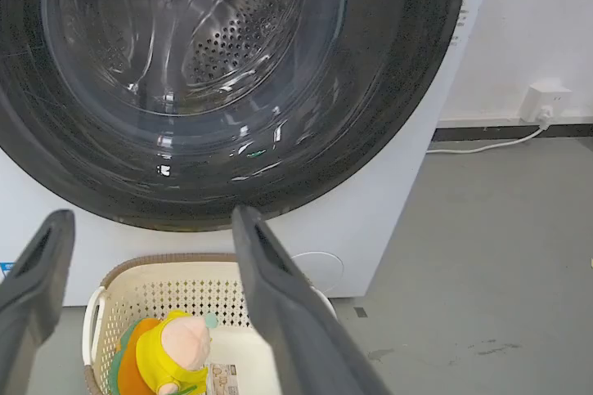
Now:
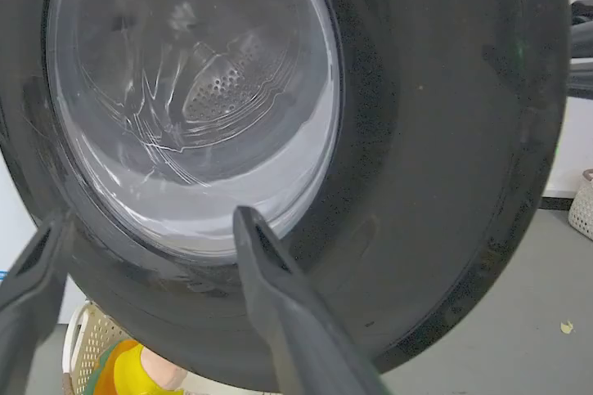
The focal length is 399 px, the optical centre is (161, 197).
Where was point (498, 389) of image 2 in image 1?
[528, 334]
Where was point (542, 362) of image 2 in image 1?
[573, 303]
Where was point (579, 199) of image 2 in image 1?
out of view
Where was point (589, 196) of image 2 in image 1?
out of view
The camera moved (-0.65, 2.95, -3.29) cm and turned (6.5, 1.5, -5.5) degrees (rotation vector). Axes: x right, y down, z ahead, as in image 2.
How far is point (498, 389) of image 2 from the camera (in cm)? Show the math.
Same point in image 1: (528, 334)
Lens distortion: too large to triangulate
Depth by eye: about 64.3 cm
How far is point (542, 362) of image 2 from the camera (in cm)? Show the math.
Same point in image 1: (573, 303)
Lens distortion: too large to triangulate
Depth by eye: about 68.7 cm
